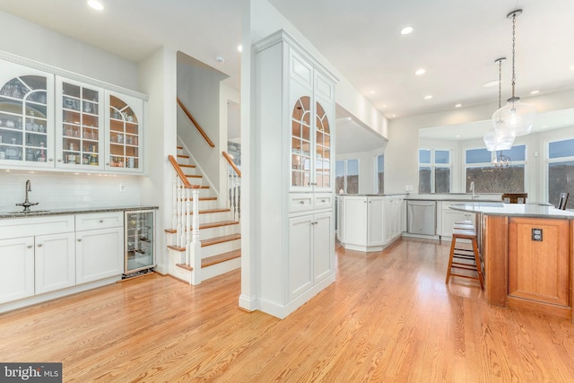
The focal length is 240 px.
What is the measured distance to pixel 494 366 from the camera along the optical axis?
1.57m

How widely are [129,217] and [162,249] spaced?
59 centimetres

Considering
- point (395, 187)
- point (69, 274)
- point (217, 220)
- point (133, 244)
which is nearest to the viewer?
point (69, 274)

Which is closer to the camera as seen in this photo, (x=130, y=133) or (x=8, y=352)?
(x=8, y=352)

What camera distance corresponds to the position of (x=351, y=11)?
2.56 m

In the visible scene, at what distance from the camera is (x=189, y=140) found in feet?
15.5

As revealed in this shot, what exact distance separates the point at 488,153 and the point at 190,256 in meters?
8.03

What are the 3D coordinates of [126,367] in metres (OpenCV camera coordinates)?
(-1.03, 1.12, 1.56)

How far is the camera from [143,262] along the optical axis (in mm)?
3293

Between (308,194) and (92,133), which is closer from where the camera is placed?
(308,194)

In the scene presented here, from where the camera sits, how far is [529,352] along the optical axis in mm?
1709

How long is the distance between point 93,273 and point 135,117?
2036 mm

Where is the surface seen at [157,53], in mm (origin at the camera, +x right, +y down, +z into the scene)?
(-1759, -1874, 3314)

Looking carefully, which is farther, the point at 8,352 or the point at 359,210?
the point at 359,210

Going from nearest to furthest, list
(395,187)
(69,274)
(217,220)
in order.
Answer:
(69,274) < (217,220) < (395,187)

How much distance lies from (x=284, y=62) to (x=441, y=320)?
2657 mm

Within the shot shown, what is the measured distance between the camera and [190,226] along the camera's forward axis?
11.2 feet

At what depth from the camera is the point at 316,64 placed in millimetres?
2625

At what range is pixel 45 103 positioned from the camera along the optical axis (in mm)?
2635

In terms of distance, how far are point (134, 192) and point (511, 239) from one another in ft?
15.3

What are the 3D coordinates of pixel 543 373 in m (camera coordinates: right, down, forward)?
(1.59, 1.13, 1.51)

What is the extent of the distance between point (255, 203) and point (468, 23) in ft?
10.2

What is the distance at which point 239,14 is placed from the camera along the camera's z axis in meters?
2.60
